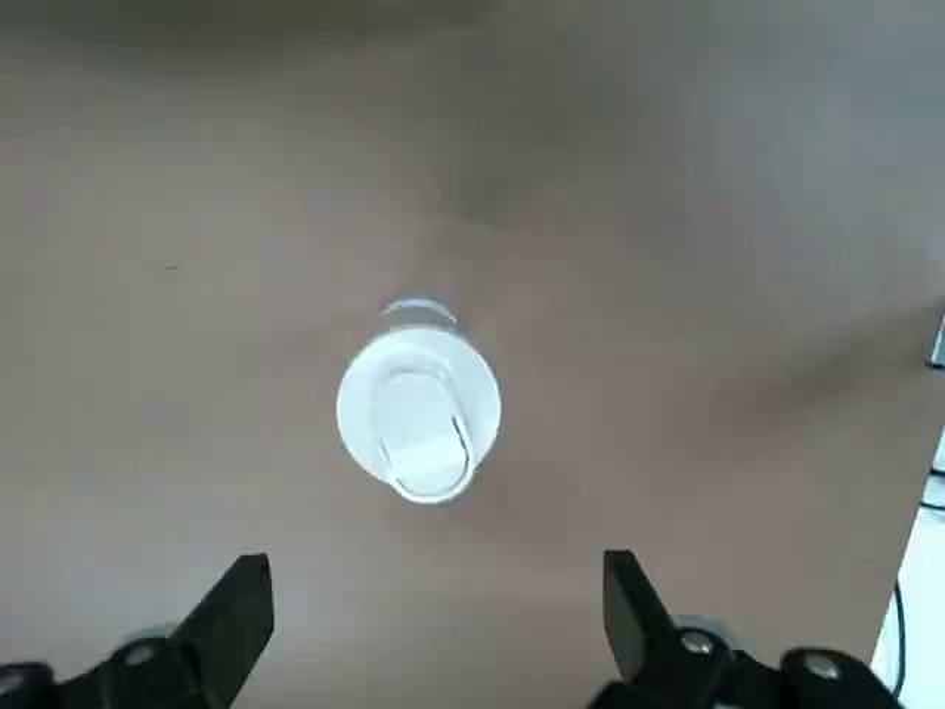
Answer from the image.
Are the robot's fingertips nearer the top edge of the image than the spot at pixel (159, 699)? yep
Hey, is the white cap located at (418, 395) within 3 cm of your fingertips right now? nope
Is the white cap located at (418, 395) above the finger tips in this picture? yep
